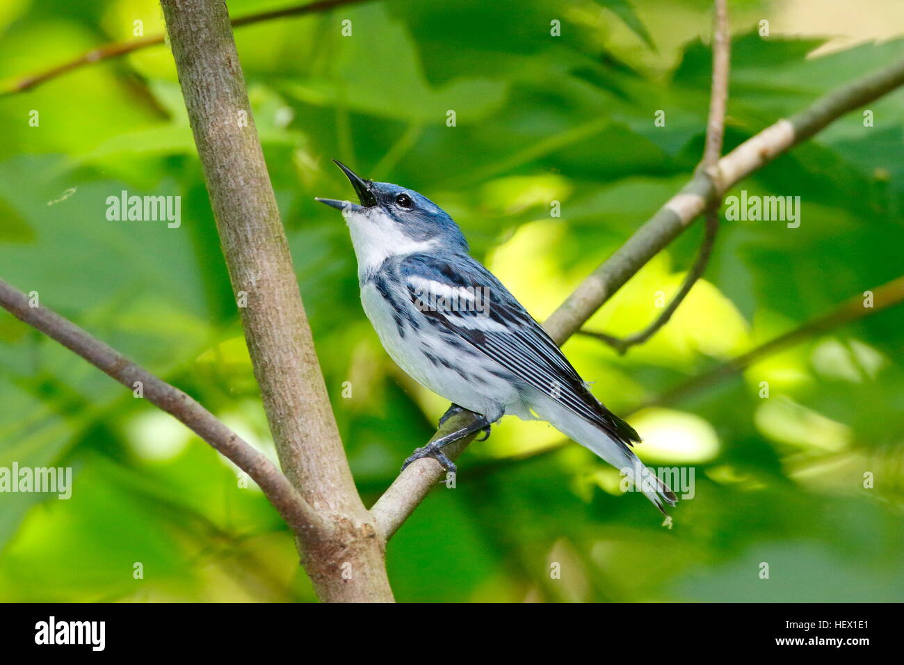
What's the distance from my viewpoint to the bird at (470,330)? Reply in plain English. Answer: Close to 28.1 centimetres.
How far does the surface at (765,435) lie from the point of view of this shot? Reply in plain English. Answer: About 25.9 centimetres from the camera.
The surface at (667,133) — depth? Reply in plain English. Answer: Maybe 26.9 centimetres.
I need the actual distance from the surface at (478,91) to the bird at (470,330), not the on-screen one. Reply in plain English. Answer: It's about 5.8 centimetres.
